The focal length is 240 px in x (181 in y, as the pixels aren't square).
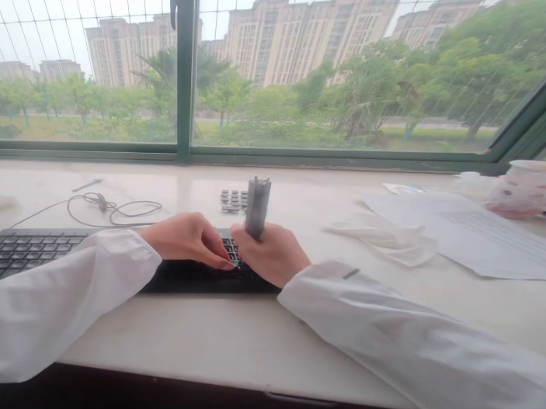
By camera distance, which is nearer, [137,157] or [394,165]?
[137,157]

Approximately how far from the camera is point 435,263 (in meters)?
0.433

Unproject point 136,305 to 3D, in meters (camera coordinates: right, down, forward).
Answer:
(-0.141, 0.147, 0.222)

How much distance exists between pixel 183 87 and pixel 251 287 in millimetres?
691

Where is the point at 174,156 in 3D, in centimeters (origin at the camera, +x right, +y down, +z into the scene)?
(-30.9, -21.3, 75.0)

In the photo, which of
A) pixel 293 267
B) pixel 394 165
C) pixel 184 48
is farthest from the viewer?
pixel 394 165

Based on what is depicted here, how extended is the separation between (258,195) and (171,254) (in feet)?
0.423

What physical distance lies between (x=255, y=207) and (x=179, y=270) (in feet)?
0.444

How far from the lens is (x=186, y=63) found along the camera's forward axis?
0.623 m

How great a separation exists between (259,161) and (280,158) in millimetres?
67

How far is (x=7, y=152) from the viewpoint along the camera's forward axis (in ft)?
2.067

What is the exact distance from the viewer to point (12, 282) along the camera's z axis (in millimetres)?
143

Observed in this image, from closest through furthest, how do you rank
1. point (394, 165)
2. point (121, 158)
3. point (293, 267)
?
point (293, 267) → point (121, 158) → point (394, 165)

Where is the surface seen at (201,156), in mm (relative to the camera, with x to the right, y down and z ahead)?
(-227, -213, 781)

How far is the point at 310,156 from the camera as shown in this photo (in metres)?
0.895

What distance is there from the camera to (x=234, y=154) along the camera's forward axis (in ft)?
2.653

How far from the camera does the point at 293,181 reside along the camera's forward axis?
75.0cm

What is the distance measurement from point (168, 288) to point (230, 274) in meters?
0.081

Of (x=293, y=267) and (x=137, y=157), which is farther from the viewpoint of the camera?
(x=137, y=157)

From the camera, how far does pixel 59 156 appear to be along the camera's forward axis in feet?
2.256

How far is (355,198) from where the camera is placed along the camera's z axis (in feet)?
2.126

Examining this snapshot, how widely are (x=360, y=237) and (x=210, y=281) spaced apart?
26.6 cm
